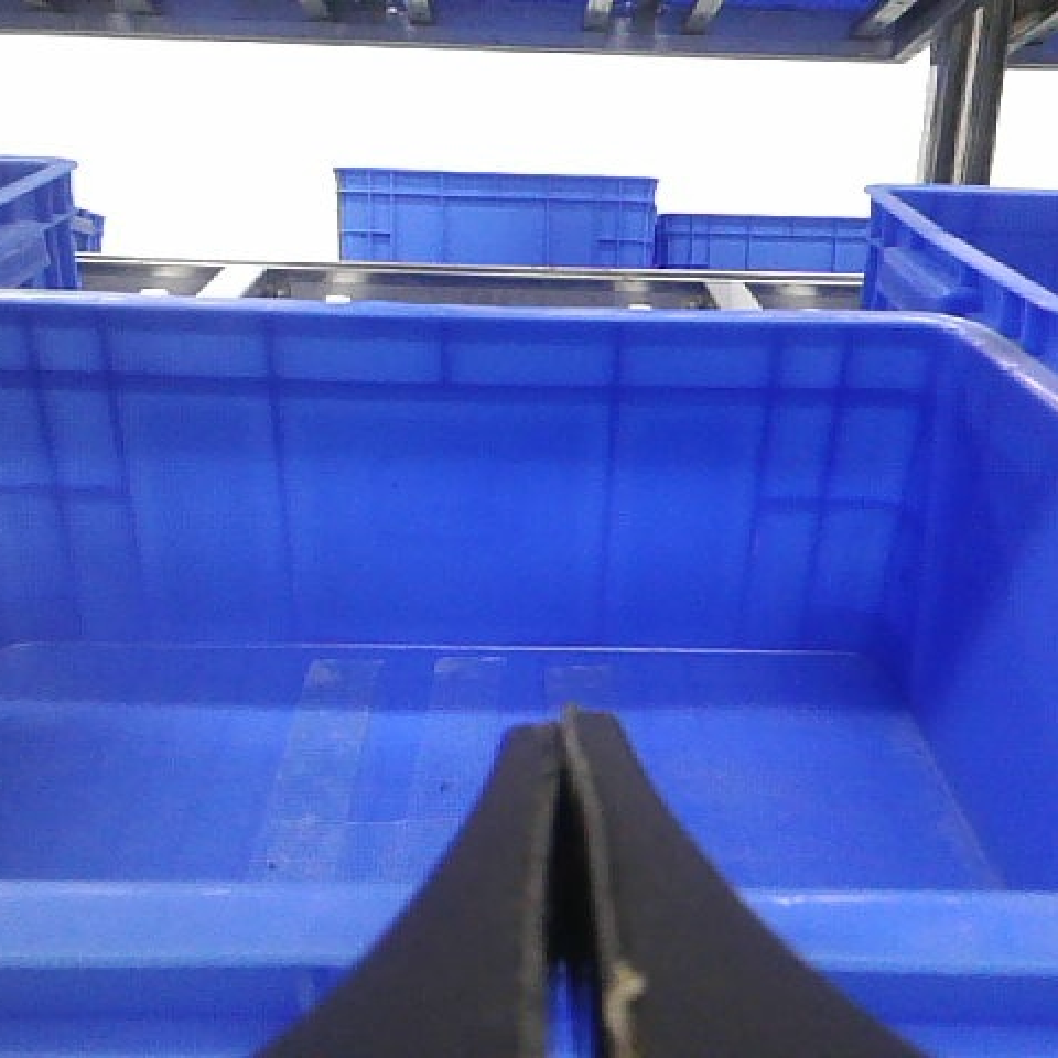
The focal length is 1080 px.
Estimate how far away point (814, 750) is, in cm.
41.7
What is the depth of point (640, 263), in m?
1.15
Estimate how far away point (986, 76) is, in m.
1.45
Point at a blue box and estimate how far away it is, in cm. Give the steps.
Location: (400, 214)
Edges: (341, 213), (654, 224)
Apparent size = √((654 − 341)² + (224 − 213)²) = 313 px
True size ≈ 32.8 cm
Distance = focal length × true size ÷ apparent size = 1080 × 32.8 ÷ 313 = 113.2 cm
